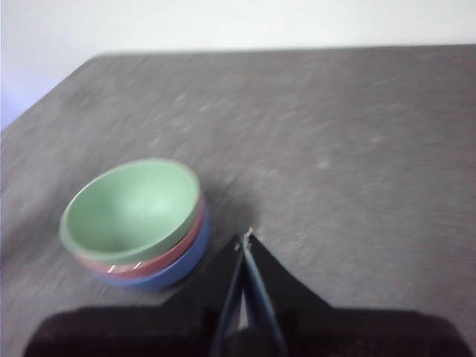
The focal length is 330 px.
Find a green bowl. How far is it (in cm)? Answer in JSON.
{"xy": [136, 210], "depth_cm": 45.9}
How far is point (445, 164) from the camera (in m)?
0.443
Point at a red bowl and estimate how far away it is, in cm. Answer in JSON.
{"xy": [147, 267], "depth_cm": 34.0}
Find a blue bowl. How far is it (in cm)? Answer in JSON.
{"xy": [171, 274], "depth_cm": 36.9}
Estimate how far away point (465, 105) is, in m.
0.507
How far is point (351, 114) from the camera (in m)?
0.554
